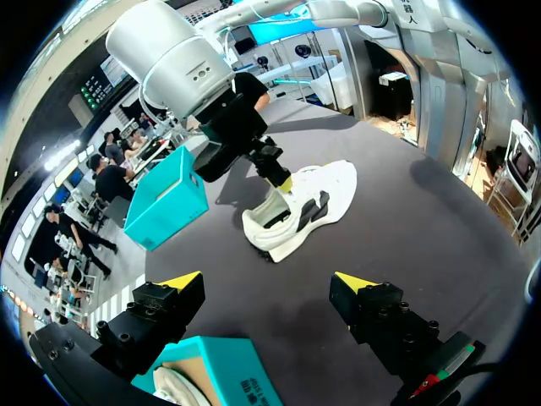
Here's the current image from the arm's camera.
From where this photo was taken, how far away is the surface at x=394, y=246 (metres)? I'd estimate 0.278 m.
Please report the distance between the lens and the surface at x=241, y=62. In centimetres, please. About 479.4 cm.
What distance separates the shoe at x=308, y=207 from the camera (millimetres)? Close to 327 mm.
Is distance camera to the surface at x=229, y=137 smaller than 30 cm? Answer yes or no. Yes
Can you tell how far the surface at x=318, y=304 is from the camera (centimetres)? It's about 27.8 cm away.
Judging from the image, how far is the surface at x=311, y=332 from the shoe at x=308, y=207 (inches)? About 9.1 in apart.
